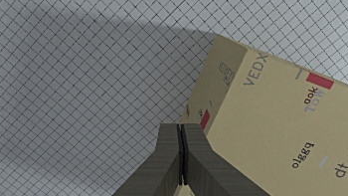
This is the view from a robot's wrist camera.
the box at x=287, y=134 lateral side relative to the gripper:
Right
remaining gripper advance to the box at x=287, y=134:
1.6 in
